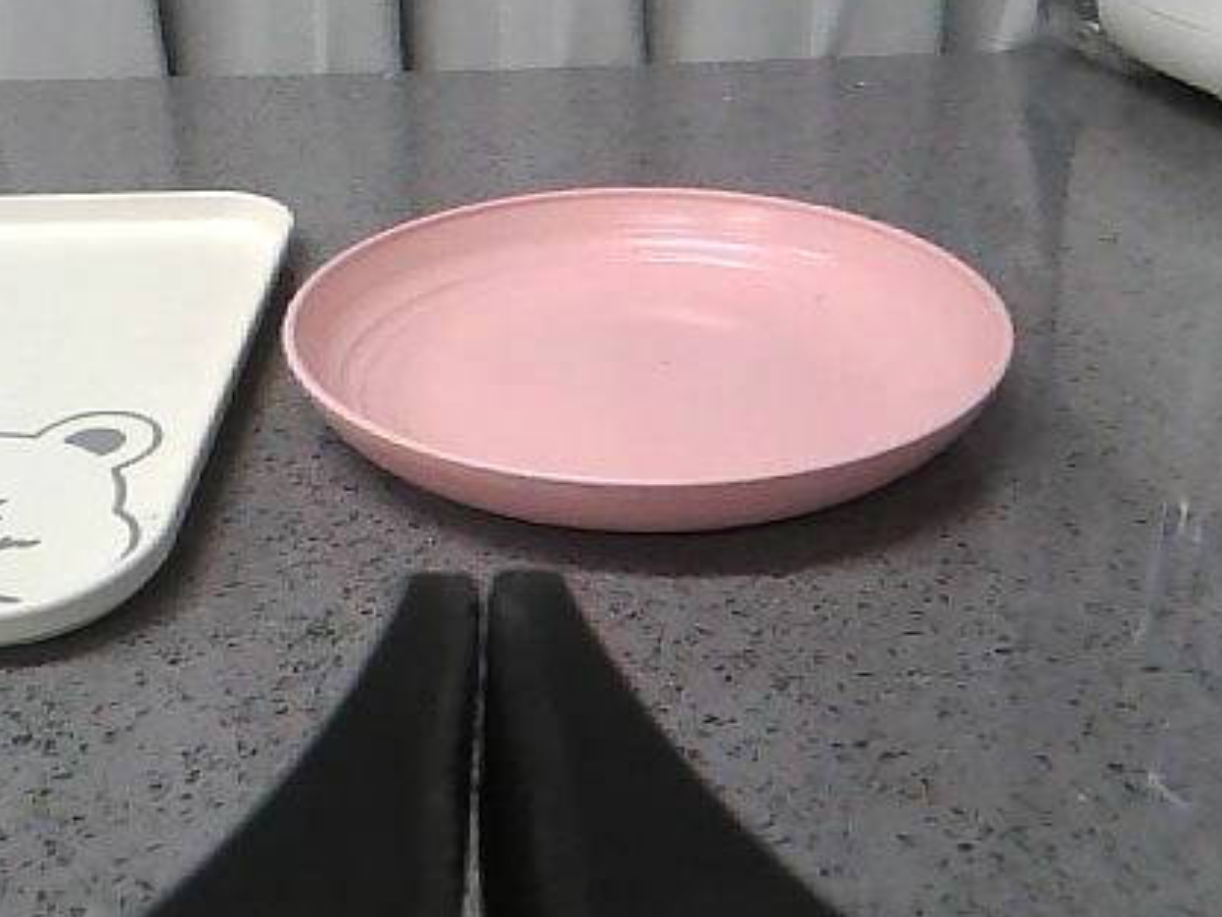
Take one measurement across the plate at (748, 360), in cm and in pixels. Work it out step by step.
Actual size ≈ 18.6 cm
Opposite edges: (289, 360), (1009, 360)
Size in pixels = 1009 − 289 = 720 px
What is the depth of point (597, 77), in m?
0.76
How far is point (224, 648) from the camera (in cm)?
31.8
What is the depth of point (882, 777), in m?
0.28
